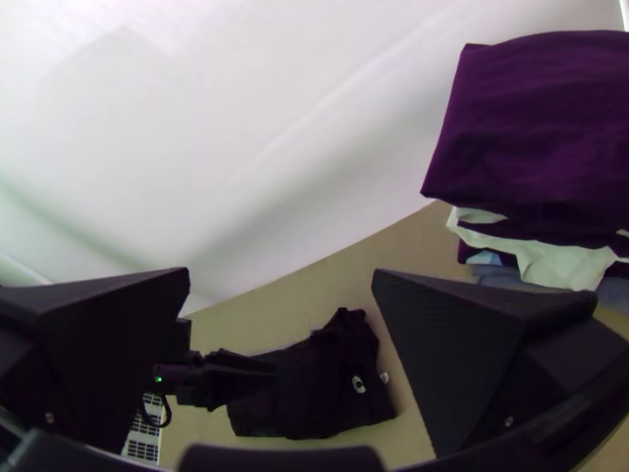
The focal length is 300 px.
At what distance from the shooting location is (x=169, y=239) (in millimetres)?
632

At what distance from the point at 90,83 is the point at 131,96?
0.079 metres

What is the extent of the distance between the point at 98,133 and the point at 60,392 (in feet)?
1.692

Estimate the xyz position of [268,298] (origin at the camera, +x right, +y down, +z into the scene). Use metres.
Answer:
(-0.101, 0.142, 0.661)

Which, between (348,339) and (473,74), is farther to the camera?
(348,339)

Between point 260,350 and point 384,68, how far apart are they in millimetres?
568

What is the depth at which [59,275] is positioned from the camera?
805 millimetres

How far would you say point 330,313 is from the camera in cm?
52.8

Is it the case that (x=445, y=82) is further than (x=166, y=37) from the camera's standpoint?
Yes

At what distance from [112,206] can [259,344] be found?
43.8 centimetres

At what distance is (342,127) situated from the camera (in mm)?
425

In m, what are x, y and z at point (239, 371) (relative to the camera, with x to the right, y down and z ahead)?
(-0.080, 0.155, 0.309)

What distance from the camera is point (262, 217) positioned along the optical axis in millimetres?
581

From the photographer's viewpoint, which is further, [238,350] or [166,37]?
[238,350]

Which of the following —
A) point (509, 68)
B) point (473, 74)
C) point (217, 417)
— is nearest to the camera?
point (509, 68)

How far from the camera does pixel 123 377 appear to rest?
62 millimetres

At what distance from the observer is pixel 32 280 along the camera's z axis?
0.834 meters

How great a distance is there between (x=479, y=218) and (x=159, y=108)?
1.447 feet

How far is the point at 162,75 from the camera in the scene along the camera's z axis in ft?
1.086

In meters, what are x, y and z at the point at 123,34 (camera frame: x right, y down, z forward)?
(-0.250, -0.263, 0.270)

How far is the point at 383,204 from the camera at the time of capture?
1.804 ft

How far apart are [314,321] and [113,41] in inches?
22.32

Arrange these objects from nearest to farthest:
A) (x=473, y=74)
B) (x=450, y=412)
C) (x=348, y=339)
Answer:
(x=450, y=412) → (x=473, y=74) → (x=348, y=339)
